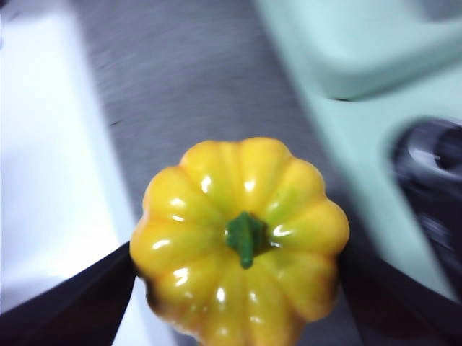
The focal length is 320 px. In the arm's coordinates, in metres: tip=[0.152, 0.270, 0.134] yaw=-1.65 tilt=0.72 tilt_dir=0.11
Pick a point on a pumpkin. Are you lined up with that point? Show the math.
Pumpkin: pixel (241, 241)
Spot straight below the gripper: (239, 250)
Gap right in the image ≈ 0.004 m
Gap up in the image ≈ 0.000 m
Image right, in the arm's axes = (cos(yaw), sin(yaw)) = (cos(-1.65), sin(-1.65)) = (-0.079, -0.997)
Image up, in the arm's axes = (-sin(yaw), cos(yaw)) = (0.997, -0.079)
Move = gap right · image right + gap up · image up = 0.004 · (-0.079, -0.997) + 0.000 · (0.997, -0.079) = (0.000, -0.004) m
Goal = tip + move = (0.152, 0.270) + (0.000, -0.004) = (0.152, 0.266) m
Distance to move = √(0.000² + (-0.004)²) = 0.004 m
Lined up (within 0.02 m)? 0.004 < 0.02, so yes
